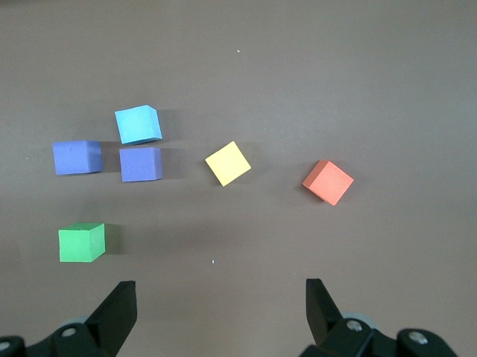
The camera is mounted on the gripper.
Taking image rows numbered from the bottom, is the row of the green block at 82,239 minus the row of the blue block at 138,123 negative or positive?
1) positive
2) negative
2
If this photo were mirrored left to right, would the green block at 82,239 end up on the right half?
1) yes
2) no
1
